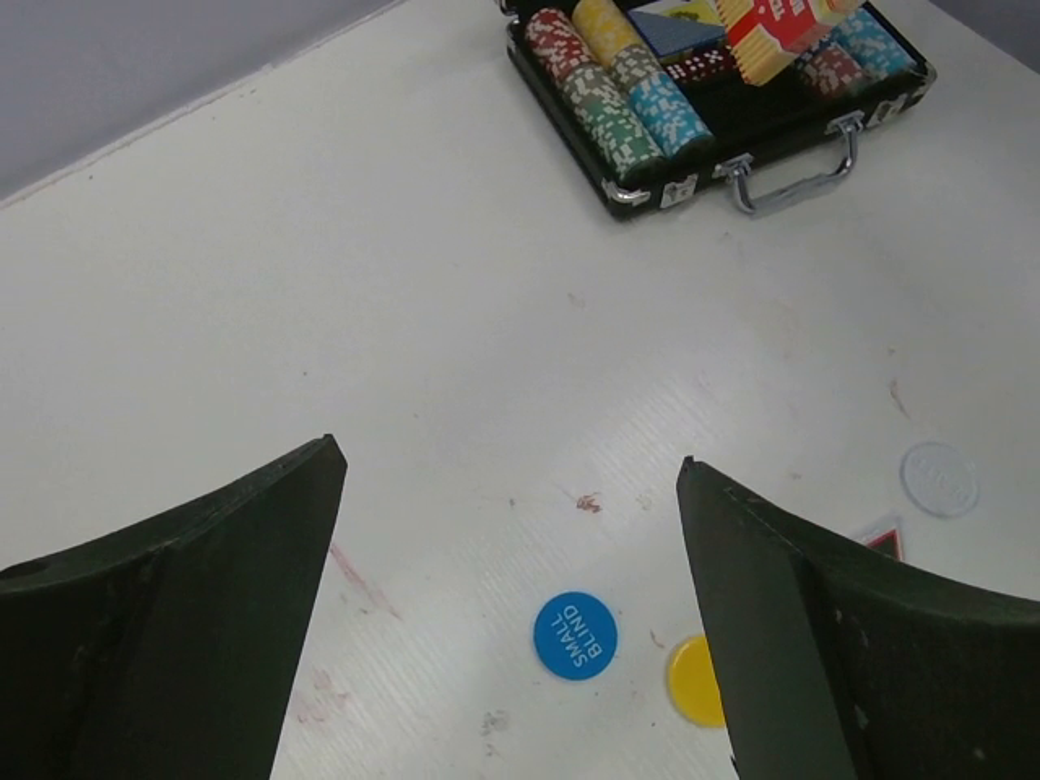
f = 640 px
The blue small blind disc near (577, 636) is roughly 5.0 centimeters across.
The distance from the camera to the blue small blind disc near (577, 636) is 37.9 centimeters.
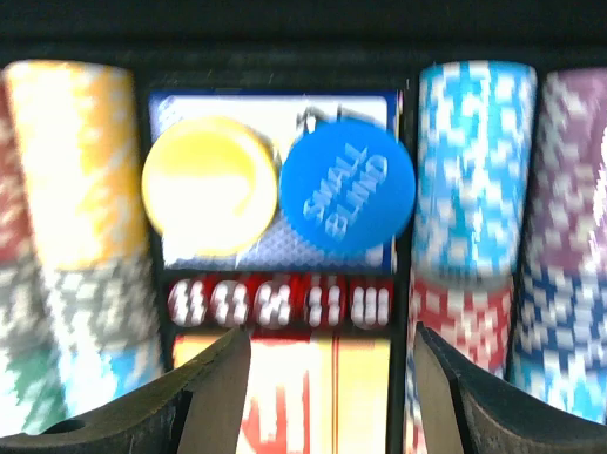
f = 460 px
The yellow disc near (210, 187) is roughly 5.0 centimeters across.
The distance from the camera to the yellow disc near (210, 187) is 16.8 centimeters.
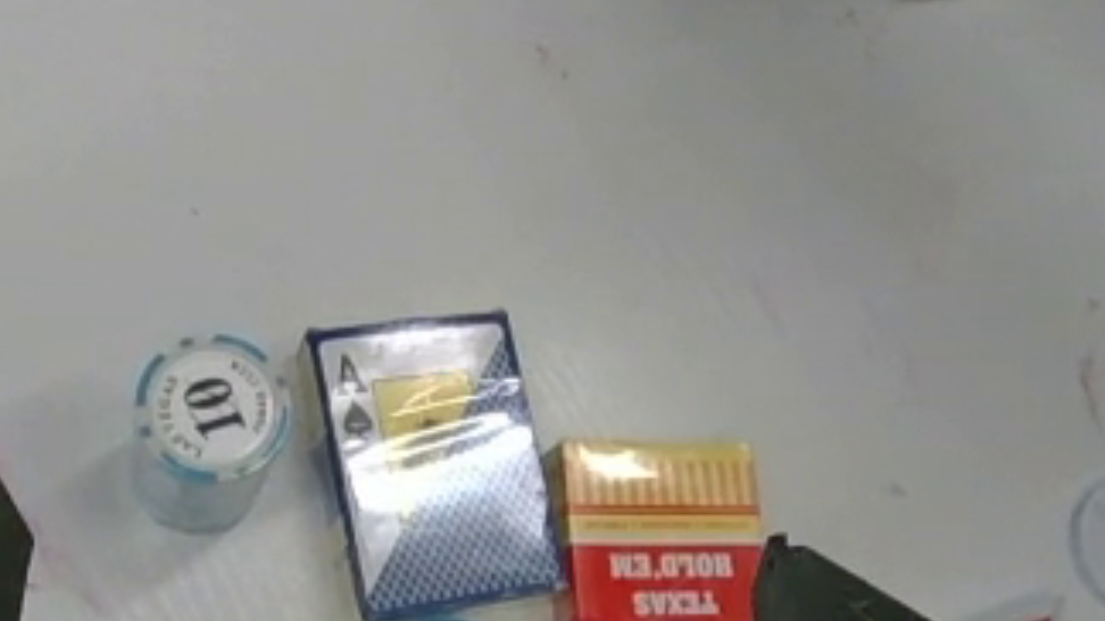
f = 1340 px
The blue card deck near (434, 462) is roughly 6.4 centimeters across.
The distance from the camera to the blue card deck near (434, 462) is 40.4 centimeters.
